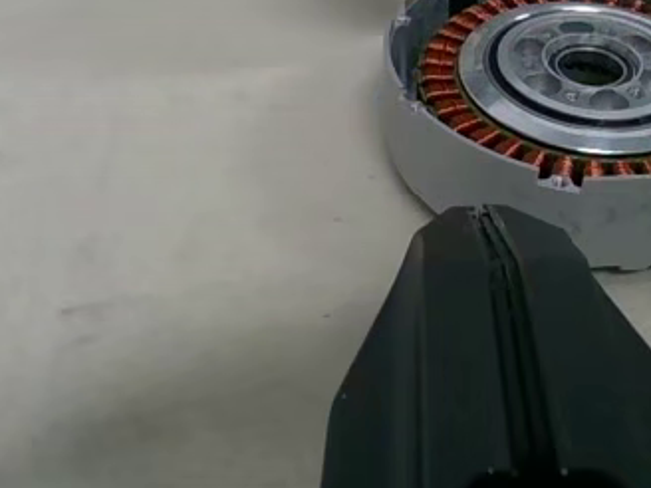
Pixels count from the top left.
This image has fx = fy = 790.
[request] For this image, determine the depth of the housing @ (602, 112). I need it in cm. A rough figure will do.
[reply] ~15 cm
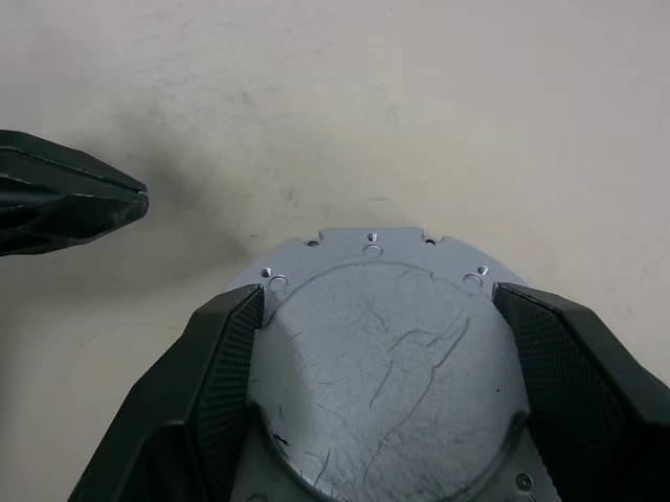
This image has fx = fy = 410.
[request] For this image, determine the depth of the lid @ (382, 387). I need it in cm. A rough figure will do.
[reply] ~8 cm
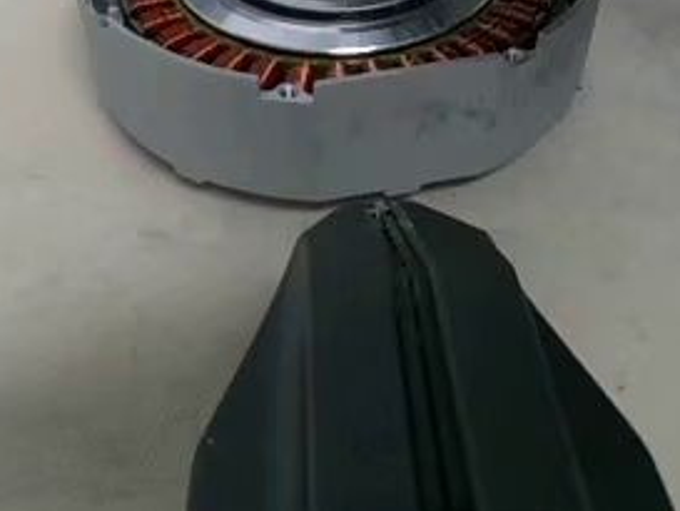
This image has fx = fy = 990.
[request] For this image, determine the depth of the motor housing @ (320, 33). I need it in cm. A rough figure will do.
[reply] ~15 cm
